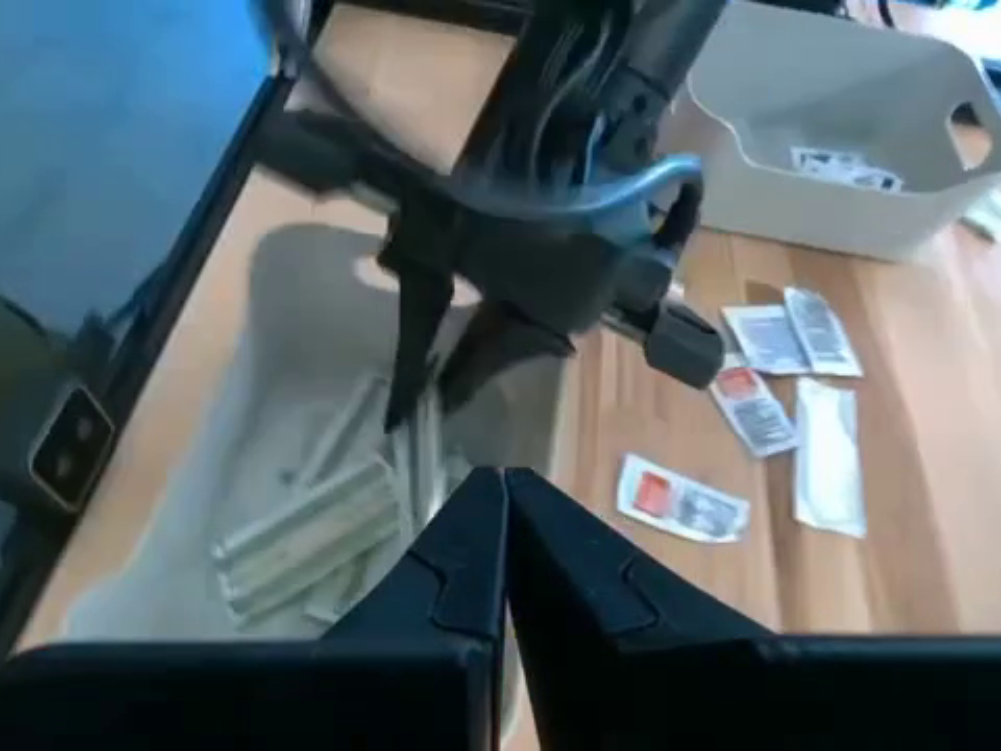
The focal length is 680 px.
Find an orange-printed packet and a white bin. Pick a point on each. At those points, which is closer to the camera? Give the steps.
Orange-printed packet: pixel (668, 501), depth ≈ 33.1 cm
White bin: pixel (806, 80), depth ≈ 47.7 cm
Depths: 33.1 < 47.7
Answer: orange-printed packet
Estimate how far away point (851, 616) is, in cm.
30.9
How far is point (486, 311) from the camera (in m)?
0.25
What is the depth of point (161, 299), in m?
0.36
